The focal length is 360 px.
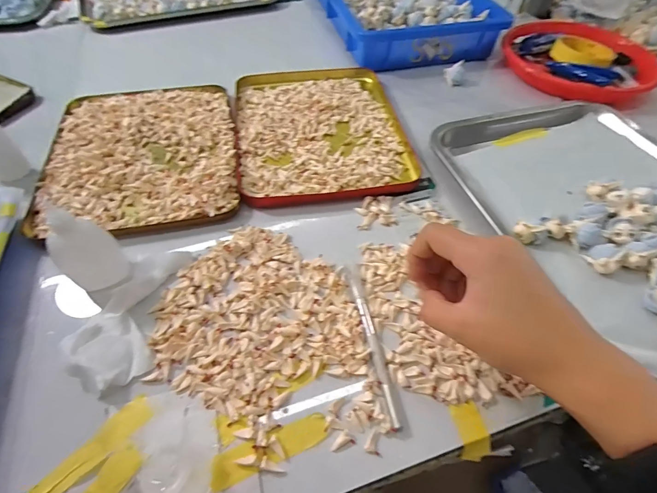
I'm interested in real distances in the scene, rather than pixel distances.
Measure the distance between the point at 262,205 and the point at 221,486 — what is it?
244mm

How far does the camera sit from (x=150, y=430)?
25.0 cm

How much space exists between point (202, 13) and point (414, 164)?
0.52 metres

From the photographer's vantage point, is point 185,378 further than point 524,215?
No

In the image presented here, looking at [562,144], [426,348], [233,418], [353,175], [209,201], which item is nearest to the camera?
[233,418]

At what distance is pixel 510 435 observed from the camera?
0.870ft

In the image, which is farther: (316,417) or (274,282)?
(274,282)

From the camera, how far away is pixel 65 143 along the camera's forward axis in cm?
41.3

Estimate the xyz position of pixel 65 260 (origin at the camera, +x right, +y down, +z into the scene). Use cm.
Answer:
(-21.2, 1.1, 29.2)

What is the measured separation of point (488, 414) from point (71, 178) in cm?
44.6

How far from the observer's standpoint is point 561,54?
562mm

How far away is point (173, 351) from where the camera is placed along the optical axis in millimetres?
281

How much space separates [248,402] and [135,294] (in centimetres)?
13.4

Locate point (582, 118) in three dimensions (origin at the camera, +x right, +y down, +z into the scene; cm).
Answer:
(33.1, -16.7, 47.2)

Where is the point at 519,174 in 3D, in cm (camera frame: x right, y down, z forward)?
(22.1, -8.3, 41.9)

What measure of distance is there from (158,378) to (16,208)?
23.1cm

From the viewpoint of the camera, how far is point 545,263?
33.7cm

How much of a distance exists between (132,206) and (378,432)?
0.32 metres

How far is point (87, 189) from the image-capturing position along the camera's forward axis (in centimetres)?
36.8

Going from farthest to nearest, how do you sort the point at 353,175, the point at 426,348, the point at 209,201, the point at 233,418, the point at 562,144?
the point at 562,144 > the point at 353,175 > the point at 209,201 > the point at 426,348 > the point at 233,418

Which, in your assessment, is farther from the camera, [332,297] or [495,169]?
[495,169]

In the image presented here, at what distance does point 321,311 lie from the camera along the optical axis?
1.006 ft

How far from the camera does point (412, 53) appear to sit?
1.755 ft
